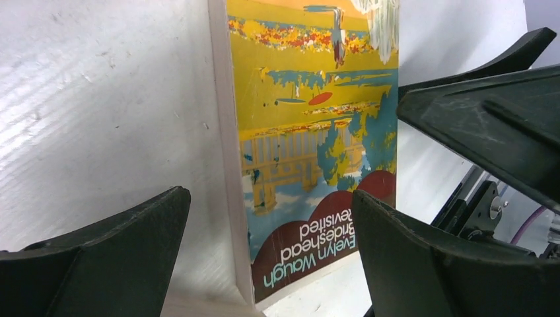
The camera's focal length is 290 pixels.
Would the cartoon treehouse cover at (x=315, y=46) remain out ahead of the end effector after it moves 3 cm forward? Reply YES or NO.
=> YES.
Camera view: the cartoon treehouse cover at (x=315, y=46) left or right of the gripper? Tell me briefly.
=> For alignment with the cartoon treehouse cover at (x=315, y=46), the direction of travel is right.
